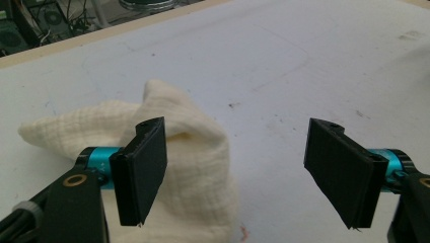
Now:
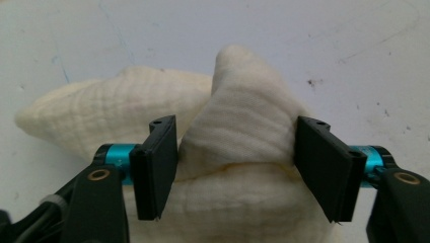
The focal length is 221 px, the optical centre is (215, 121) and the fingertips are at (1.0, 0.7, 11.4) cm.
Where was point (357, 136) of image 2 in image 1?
[260, 136]
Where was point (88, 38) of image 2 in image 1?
[73, 88]
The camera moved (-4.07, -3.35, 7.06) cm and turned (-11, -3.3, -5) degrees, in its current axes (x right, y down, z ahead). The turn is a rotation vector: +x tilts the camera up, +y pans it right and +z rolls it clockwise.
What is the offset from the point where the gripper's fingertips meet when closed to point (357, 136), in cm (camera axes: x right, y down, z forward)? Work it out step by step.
Same point in image 1: (260, 136)
Lens distortion: small
Without the rotation = (260, 136) rotated by (11, 3.3, 5) degrees = (274, 98)
Parallax in x = 274 - 357 = -83 px
Pixels from centre = 274 - 215 = 59 px
Depth = (focal length * move right - pixels from centre * move ahead) / parallax = (221 * (-4.07) - 59 * 7.06) / (-83) = (-899.47 - 416.54) / (-83) = -1316.01 / (-83) = 15.9 cm
Right of the camera = (x - centre x) * depth / focal length = (357 - 215) * 15.9 / 221 = 10.2 cm
Down from the camera = (y - centre y) * depth / focal length = (136 - 121) * 15.9 / 221 = 1.1 cm
Offset = (right, down, depth) - fingertips = (10.2, 1.1, 15.9) - (1.0, 0.7, 11.4) = (9.2, 0.4, 4.5) cm
Would the fingertips close on that exact spot? no
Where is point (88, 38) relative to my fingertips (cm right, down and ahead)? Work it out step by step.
Same point in image 1: (73, 88)
Lens distortion: small
Without the rotation = (73, 88) rotated by (11, 3.3, 5) degrees = (89, 33)
Parallax in y = 33 - 38 = -5 px, too small to triangulate
Depth by eye ~ 20.6 cm
Right of the camera = (x - centre x) * depth / focal length = (88 - 215) * 20.6 / 221 = -11.8 cm
Down from the camera = (y - centre y) * depth / focal length = (38 - 121) * 20.6 / 221 = -7.7 cm
Offset = (right, down, depth) - fingertips = (-11.8, -7.7, 20.6) - (1.0, 0.7, 11.4) = (-12.8, -8.4, 9.2) cm
Would the fingertips close on that exact spot? no
